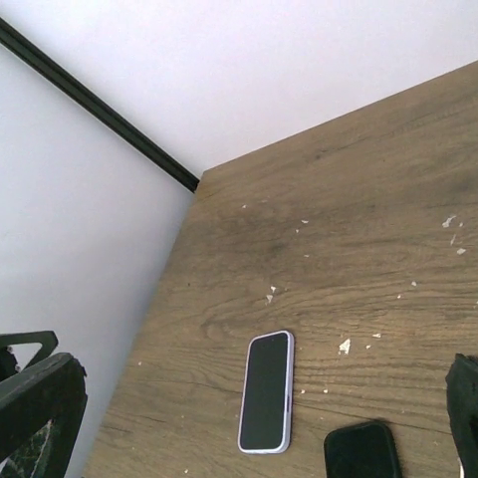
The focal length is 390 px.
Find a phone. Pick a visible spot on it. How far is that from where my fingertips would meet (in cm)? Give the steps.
Where the fingertips would meet: pixel (265, 379), depth ≈ 9.5 cm
Phone: pixel (266, 403), depth ≈ 49.3 cm
Forward = object depth - fingertip depth = 49.3 - 9.5 = 39.8 cm
Right of the fingertips ≈ 0.8 cm
Down from the fingertips ≈ 17.6 cm
Straight-line distance = √(forward² + right² + down²) = √(39.8² + 0.8² + 17.6²) = 43.5 cm
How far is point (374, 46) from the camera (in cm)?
60.5
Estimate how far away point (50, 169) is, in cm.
79.3
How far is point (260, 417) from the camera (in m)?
0.488
